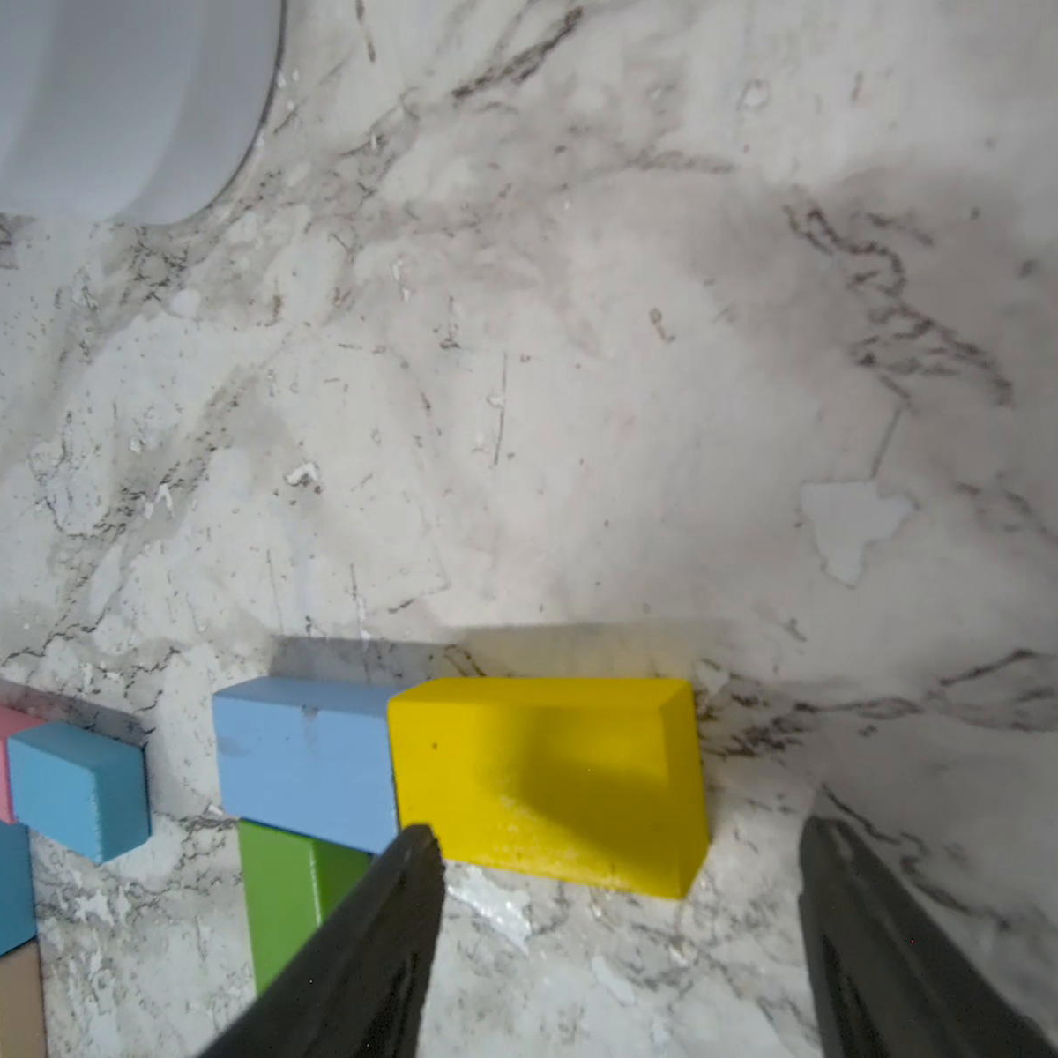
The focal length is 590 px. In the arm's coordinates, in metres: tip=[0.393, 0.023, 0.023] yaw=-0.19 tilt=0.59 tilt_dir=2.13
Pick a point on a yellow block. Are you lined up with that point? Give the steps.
Yellow block: pixel (550, 779)
Spot straight below the gripper: (615, 857)
Gap right in the image ≈ -0.012 m
Gap up in the image ≈ 0.009 m
Image right, in the arm's axes = (cos(yaw), sin(yaw)) = (cos(-0.19), sin(-0.19)) = (0.982, -0.189)
Image up, in the arm's axes = (-sin(yaw), cos(yaw)) = (0.189, 0.982)
Move = gap right * image right + gap up * image up = -0.012 * (0.982, -0.189) + 0.009 * (0.189, 0.982) = (-0.010, 0.011) m
New position = tip + move = (0.393, 0.023) + (-0.010, 0.011) = (0.383, 0.034) m
Distance to move = sqrt((-0.010)^2 + 0.011^2) = 0.015 m
Lined up (within 0.02 m)? 0.015 < 0.02, so yes
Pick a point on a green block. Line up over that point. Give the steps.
Green block: pixel (284, 894)
Spot straight below the gripper: (615, 857)
Gap right in the image ≈ -0.087 m
Gap up in the image ≈ -0.033 m
Image right, in the arm's axes = (cos(yaw), sin(yaw)) = (cos(-0.19), sin(-0.19)) = (0.982, -0.189)
Image up, in the arm's axes = (-sin(yaw), cos(yaw)) = (0.189, 0.982)
Move = gap right * image right + gap up * image up = -0.087 * (0.982, -0.189) + (-0.033) * (0.189, 0.982) = (-0.092, -0.016) m
New position = tip + move = (0.393, 0.023) + (-0.092, -0.016) = (0.301, 0.007) m
Distance to move = sqrt((-0.092)^2 + (-0.016)^2) = 0.093 m
Already lined up (within 0.02 m)? 0.093 >= 0.02, so no
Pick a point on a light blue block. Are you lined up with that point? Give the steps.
Light blue block: pixel (307, 756)
Spot straight below the gripper: (615, 857)
Gap right in the image ≈ -0.076 m
Gap up in the image ≈ 0.001 m
Image right, in the arm's axes = (cos(yaw), sin(yaw)) = (cos(-0.19), sin(-0.19)) = (0.982, -0.189)
Image up, in the arm's axes = (-sin(yaw), cos(yaw)) = (0.189, 0.982)
Move = gap right * image right + gap up * image up = -0.076 * (0.982, -0.189) + 0.001 * (0.189, 0.982) = (-0.074, 0.015) m
New position = tip + move = (0.393, 0.023) + (-0.074, 0.015) = (0.319, 0.038) m
Distance to move = sqrt((-0.074)^2 + 0.015^2) = 0.076 m
Lined up (within 0.02 m)? 0.076 >= 0.02, so no
